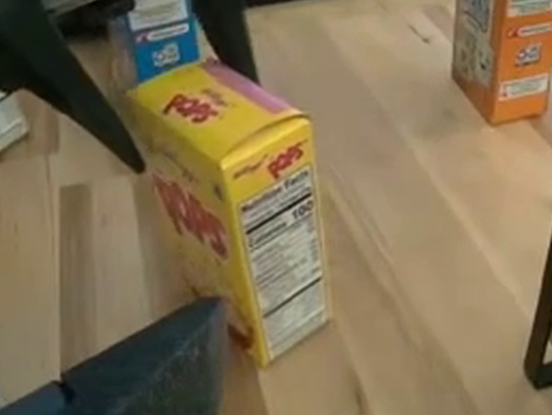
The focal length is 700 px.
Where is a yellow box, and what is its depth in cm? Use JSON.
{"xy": [224, 134], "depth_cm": 26.4}
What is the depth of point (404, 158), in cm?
45.5
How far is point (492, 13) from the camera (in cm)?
43.9
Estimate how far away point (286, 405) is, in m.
0.312
